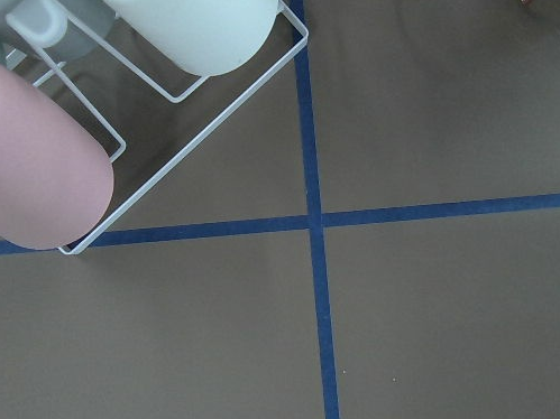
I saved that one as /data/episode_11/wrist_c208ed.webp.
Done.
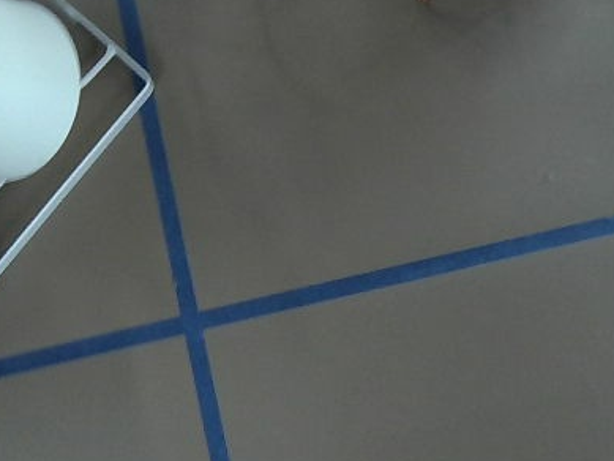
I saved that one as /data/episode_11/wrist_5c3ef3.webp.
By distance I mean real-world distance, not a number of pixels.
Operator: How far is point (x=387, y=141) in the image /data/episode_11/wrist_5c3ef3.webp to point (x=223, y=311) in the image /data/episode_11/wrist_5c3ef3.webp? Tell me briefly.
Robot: Straight line: 128mm.
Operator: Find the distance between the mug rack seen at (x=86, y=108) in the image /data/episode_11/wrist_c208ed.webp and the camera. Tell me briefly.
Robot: 371mm.
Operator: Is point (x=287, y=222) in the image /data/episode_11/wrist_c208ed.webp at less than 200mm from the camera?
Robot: no
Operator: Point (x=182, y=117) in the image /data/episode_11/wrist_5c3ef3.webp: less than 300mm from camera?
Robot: no
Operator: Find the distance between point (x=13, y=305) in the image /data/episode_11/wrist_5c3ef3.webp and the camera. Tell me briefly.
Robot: Roughly 386mm from the viewpoint.
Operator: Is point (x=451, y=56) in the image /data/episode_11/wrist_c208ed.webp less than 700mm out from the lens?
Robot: yes
